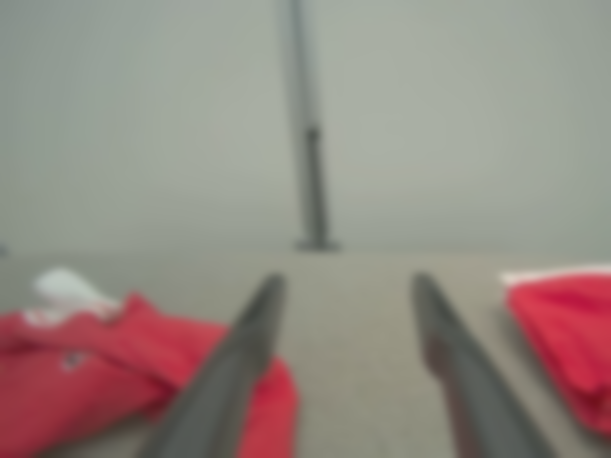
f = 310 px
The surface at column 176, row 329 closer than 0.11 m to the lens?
nope
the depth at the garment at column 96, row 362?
0.211 m
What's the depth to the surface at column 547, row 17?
0.507 m
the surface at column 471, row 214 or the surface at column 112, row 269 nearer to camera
the surface at column 112, row 269
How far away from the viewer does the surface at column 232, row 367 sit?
0.071 m
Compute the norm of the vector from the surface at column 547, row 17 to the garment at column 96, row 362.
0.772 m
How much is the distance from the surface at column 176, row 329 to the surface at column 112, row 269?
0.284 m
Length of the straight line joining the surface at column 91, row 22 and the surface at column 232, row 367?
0.874 m
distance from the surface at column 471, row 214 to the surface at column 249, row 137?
0.524 m
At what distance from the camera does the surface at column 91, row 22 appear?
0.697 m
